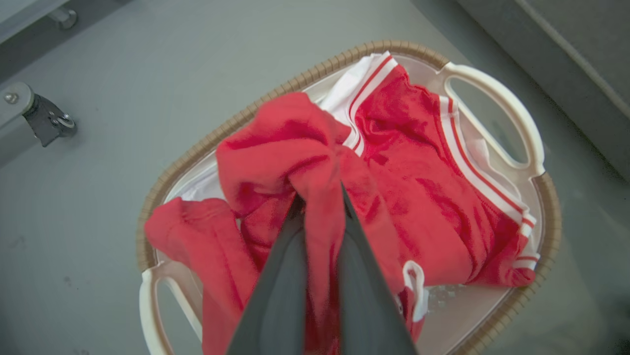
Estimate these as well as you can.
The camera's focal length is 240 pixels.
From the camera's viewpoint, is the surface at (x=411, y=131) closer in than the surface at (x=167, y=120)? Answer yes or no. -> yes
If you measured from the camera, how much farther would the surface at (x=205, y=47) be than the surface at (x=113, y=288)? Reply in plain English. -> Something like 0.07 m.
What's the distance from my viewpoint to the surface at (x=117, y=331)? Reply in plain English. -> Estimated at 0.29 m.
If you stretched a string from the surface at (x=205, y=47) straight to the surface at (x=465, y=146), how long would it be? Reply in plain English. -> They're about 0.39 m apart.
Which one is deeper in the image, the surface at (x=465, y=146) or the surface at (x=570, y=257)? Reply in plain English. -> It would be the surface at (x=570, y=257).
